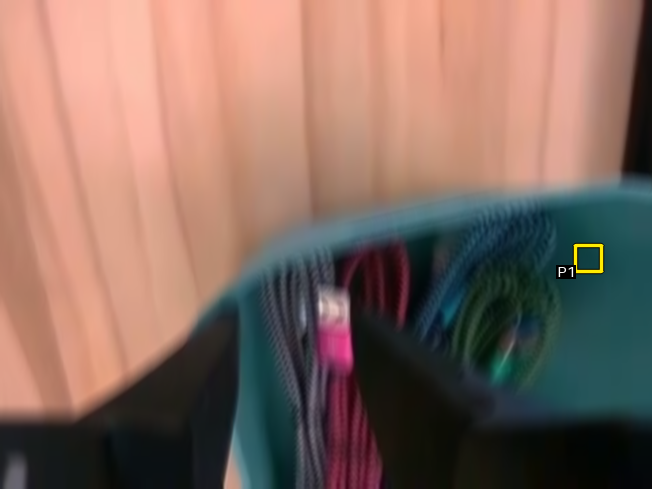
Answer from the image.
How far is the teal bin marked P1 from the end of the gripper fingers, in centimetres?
12.2 centimetres

